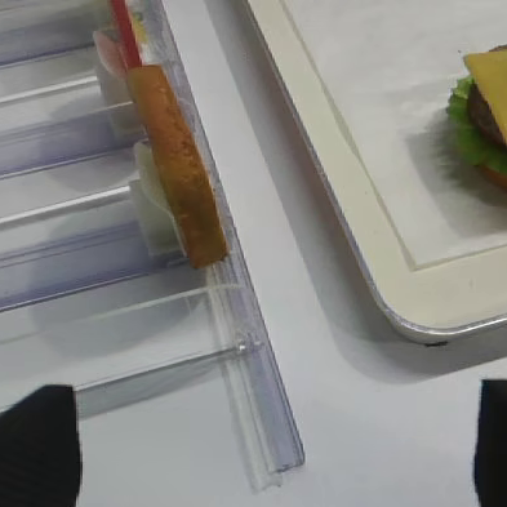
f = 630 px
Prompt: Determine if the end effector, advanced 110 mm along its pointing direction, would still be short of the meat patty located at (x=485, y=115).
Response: yep

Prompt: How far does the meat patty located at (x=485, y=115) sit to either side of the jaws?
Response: 116 mm to the right

